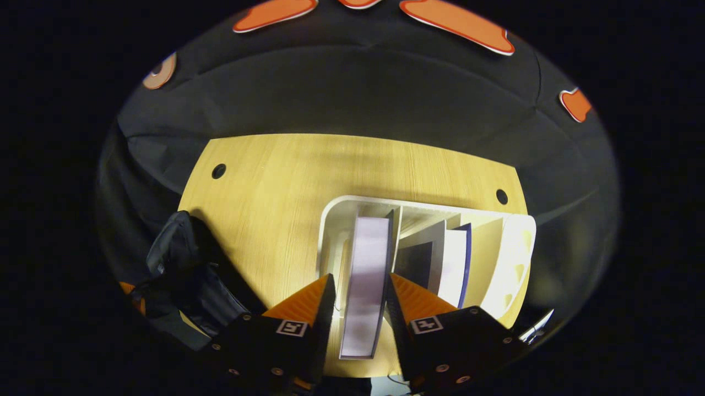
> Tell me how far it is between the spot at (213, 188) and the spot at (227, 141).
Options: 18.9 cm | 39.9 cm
18.9 cm
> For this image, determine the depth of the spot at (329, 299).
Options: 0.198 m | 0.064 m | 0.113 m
0.113 m
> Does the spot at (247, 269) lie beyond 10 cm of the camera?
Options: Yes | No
Yes
